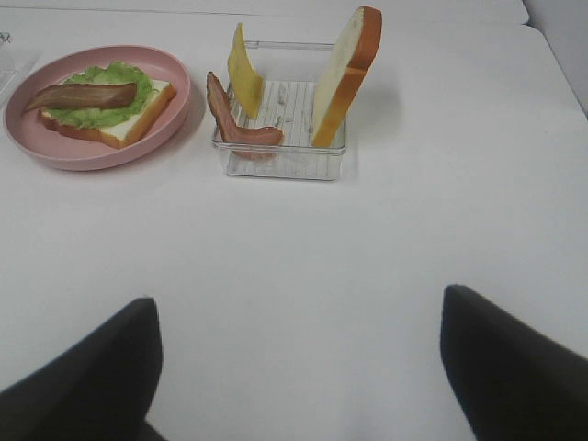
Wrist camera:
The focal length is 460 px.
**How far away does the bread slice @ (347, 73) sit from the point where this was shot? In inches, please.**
17.0 inches

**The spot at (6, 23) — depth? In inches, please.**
27.1 inches

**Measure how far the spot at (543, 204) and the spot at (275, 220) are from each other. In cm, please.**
26.4 centimetres

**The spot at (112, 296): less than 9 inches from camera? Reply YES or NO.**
NO

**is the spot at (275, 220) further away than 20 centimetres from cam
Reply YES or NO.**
YES

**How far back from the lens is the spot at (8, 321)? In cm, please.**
38.1 centimetres

